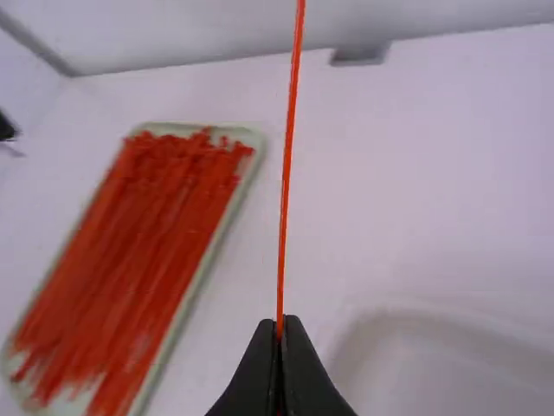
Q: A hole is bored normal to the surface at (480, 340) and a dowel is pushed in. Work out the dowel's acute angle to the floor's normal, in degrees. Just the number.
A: 5
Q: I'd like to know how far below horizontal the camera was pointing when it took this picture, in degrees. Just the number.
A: 50
